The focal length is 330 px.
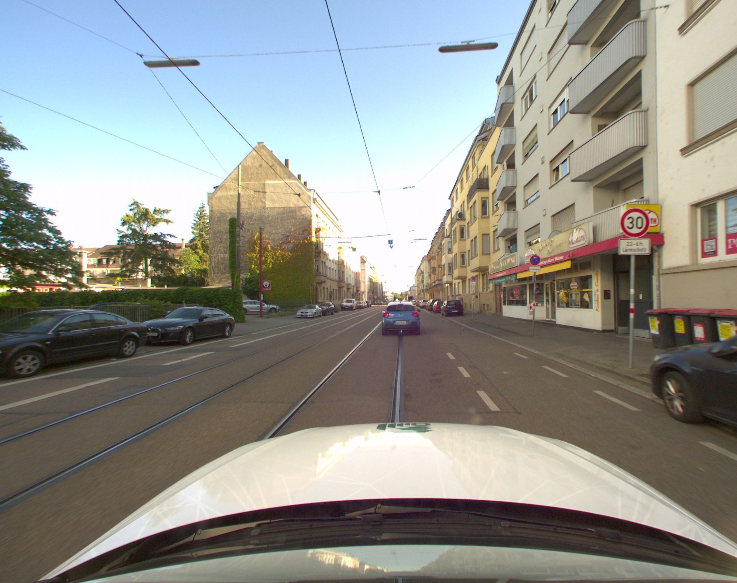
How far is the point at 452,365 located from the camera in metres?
7.69

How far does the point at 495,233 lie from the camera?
26473 millimetres

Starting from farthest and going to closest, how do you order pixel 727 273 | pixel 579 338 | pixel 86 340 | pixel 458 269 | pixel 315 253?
1. pixel 315 253
2. pixel 458 269
3. pixel 579 338
4. pixel 86 340
5. pixel 727 273

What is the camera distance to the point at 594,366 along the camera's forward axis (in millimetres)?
6724

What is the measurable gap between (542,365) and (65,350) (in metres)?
11.7

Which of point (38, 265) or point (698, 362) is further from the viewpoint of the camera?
point (38, 265)

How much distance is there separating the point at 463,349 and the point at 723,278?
6.53m

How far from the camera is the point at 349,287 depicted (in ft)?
242

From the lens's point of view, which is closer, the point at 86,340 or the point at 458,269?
the point at 86,340

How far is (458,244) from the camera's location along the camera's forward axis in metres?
38.3

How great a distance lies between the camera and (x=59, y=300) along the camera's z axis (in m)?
25.8

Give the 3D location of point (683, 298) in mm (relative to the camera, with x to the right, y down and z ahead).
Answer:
(8488, 196, 8077)

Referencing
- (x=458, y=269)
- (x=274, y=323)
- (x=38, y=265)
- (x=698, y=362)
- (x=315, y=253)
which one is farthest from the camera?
(x=315, y=253)

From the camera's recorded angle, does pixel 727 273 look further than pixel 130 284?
No

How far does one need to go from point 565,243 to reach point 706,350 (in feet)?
33.7

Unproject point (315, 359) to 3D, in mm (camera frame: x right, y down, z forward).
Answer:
(-1385, 1823, 9095)

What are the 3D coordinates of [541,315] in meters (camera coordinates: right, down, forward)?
(10.31, 1.38, 18.55)

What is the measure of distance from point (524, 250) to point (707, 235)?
882cm

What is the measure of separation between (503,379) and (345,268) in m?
67.3

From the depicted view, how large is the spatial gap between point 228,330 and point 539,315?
1701 centimetres

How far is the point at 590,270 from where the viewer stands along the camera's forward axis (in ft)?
40.9

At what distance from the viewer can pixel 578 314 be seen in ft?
44.0

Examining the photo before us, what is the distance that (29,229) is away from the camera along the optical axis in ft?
42.2
